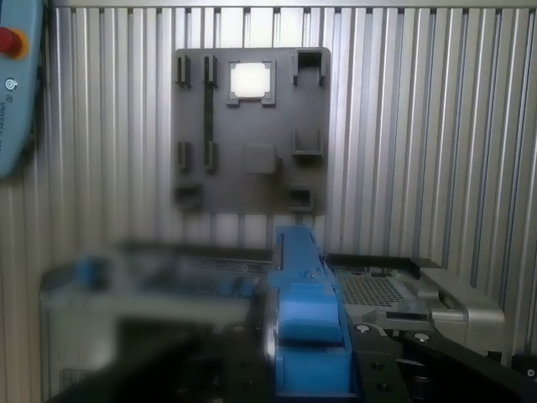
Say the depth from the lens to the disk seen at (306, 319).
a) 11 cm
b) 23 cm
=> a) 11 cm
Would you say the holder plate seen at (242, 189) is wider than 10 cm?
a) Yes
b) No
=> a) Yes
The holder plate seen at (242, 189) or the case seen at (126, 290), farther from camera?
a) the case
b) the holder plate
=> b) the holder plate
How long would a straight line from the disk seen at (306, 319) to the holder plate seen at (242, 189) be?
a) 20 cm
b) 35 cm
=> b) 35 cm
